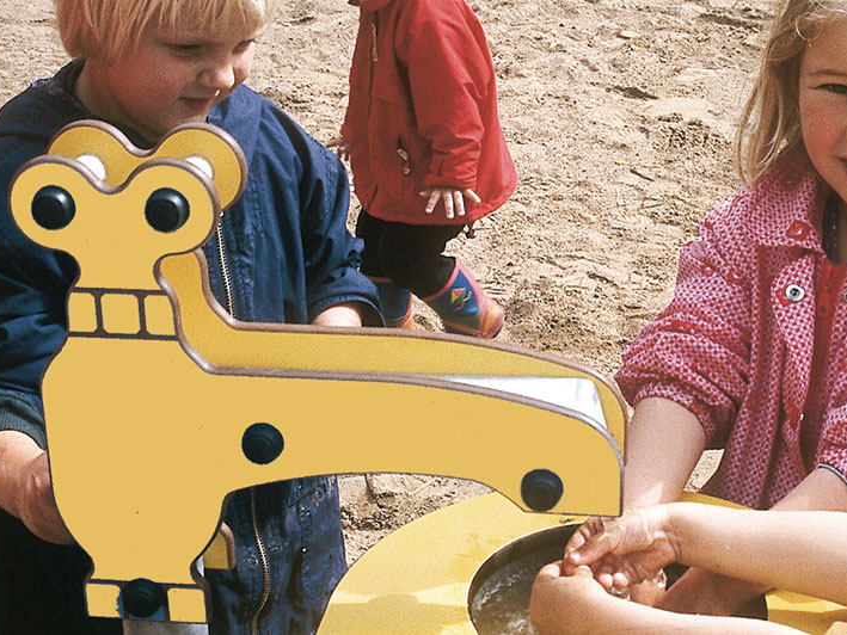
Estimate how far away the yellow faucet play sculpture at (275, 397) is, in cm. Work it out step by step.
Opposite edges: (42, 394), (617, 394)
Real span ≈ 33.8 cm
Span in the image = 617 - 42 = 575 px
Focal length ≈ 1530 px
Depth = focal length × real span / span in the image = 1530 × 33.8 / 575 = 89.9 cm
